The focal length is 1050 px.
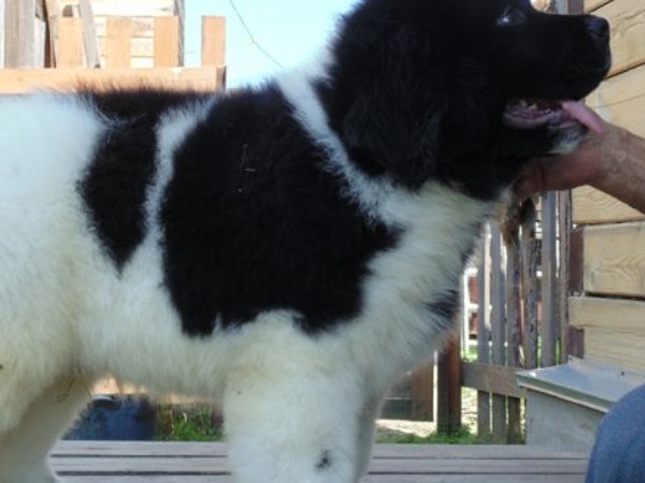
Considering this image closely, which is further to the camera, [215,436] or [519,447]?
[215,436]

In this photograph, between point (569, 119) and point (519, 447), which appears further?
point (519, 447)

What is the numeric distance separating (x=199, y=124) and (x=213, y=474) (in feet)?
5.74

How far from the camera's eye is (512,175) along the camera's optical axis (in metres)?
2.76

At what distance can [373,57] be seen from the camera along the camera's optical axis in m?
2.59

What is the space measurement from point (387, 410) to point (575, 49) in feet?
20.5

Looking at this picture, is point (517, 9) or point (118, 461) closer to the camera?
point (517, 9)

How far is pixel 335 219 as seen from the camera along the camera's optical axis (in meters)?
2.49

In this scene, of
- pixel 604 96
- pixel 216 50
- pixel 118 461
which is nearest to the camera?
pixel 118 461

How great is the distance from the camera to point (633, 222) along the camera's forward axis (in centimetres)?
479

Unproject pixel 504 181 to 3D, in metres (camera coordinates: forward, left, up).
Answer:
(2.73, -0.47, 0.16)

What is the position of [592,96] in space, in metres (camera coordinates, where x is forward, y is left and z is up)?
(5.25, -1.34, 0.72)

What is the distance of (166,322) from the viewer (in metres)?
2.60

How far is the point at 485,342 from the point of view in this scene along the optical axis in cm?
795

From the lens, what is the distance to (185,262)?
256 cm

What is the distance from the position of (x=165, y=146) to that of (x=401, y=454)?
2.23 m

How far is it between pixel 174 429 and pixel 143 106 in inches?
191

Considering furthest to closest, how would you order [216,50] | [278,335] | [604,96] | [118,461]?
1. [216,50]
2. [604,96]
3. [118,461]
4. [278,335]

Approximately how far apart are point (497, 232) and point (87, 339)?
17.9ft

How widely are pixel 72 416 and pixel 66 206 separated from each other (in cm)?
70

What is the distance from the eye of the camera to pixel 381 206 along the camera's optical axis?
253cm

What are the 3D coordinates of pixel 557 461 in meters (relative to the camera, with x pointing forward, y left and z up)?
(4.31, -0.95, -0.89)

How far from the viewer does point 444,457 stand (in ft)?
14.6
